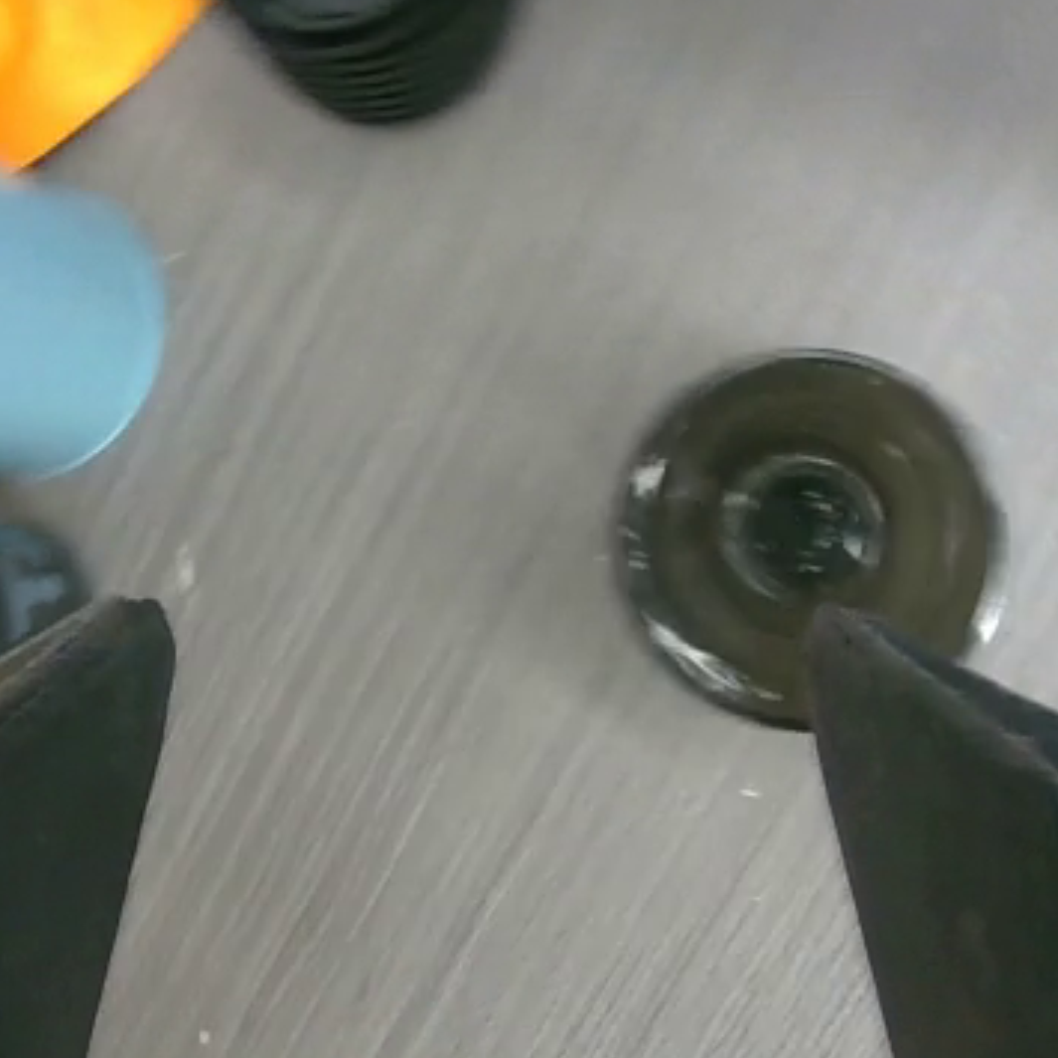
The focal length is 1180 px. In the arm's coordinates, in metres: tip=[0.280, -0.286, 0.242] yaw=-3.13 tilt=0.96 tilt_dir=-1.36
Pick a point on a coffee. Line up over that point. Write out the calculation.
Coffee: pixel (809, 531)
Where the gripper would land: (636, 589)
Gap right in the picture ≈ 0.039 m
Gap up in the picture ≈ 0.015 m
Picture right, in the arm's axes = (cos(yaw), sin(yaw)) = (cos(-3.13), sin(-3.13)) = (-1.000, -0.012)
Picture up, in the arm's axes = (-sin(yaw), cos(yaw)) = (0.012, -1.000)
Move = gap right × picture right + gap up × picture up = 0.039 × (-1.000, -0.012) + 0.015 × (0.012, -1.000) = (-0.039, -0.015) m
New position = tip + move = (0.280, -0.286) + (-0.039, -0.015) = (0.241, -0.301) m
Distance to move = √((-0.039)² + (-0.015)²) = 0.042 m
Lined up already (within 0.02 m)? 0.042 ≥ 0.02, so no
